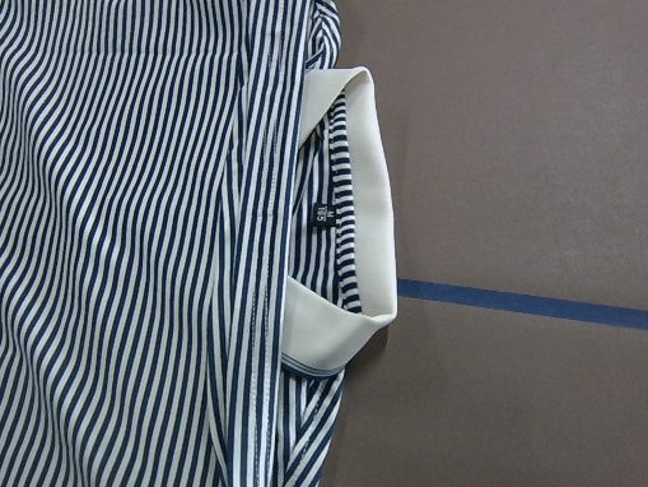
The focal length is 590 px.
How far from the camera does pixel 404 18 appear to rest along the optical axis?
394 millimetres

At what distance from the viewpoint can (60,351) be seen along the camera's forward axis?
1.073 ft

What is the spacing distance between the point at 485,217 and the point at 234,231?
0.140 meters

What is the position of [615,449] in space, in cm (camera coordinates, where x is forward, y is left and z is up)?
(26.0, -13.3, -9.4)

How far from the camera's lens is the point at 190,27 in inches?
16.35

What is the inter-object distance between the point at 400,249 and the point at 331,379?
8.1 centimetres

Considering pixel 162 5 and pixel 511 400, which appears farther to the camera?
pixel 162 5

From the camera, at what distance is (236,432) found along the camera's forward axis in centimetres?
27.6

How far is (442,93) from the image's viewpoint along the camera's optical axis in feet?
1.188

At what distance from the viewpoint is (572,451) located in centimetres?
26.4

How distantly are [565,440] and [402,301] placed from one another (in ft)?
0.337

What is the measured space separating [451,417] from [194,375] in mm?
131

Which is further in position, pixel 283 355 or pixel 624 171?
pixel 624 171

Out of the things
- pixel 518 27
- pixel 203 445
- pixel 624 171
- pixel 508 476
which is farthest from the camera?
pixel 518 27

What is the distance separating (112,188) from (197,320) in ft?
0.354

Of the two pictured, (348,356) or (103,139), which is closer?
(348,356)

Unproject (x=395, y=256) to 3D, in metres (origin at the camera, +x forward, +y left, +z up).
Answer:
(0.322, -0.039, -0.007)

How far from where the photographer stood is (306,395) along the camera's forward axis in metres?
0.293

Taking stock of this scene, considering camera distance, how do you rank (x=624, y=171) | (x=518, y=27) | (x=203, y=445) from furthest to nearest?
(x=518, y=27) → (x=624, y=171) → (x=203, y=445)

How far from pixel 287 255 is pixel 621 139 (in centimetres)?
19.8

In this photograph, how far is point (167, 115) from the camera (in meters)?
0.389

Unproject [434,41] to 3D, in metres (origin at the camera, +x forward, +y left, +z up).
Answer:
(0.381, -0.071, 0.130)

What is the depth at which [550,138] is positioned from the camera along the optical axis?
0.335m
